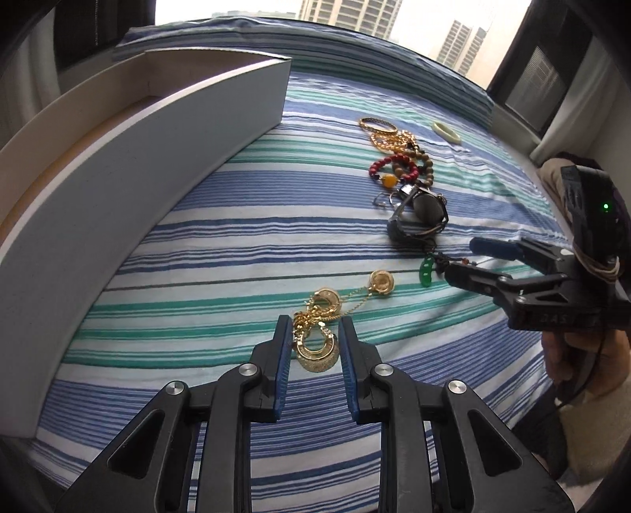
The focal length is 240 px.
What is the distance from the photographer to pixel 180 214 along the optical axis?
0.641 ft

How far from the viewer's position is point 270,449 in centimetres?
12.0

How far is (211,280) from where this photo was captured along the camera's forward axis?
172 millimetres

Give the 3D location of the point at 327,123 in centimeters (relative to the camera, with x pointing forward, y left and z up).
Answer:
(32.7, -2.1, 20.9)

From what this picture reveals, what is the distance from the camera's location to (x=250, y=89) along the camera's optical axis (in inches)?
7.77

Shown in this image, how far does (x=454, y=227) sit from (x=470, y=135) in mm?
476

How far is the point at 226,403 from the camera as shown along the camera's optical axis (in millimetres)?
61

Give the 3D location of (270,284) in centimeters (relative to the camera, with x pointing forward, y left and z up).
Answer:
(18.1, 3.2, -1.8)

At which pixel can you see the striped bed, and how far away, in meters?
[221, 245], 0.189 meters

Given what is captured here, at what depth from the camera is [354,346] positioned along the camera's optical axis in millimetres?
95

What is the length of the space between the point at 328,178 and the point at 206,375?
0.223 meters

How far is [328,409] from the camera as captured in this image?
0.467 ft

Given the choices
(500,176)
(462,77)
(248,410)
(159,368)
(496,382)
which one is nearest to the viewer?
(248,410)

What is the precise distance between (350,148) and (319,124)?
2.57 inches

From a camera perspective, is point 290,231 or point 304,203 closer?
point 290,231

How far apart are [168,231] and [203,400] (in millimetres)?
166

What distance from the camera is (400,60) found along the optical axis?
46.6 cm
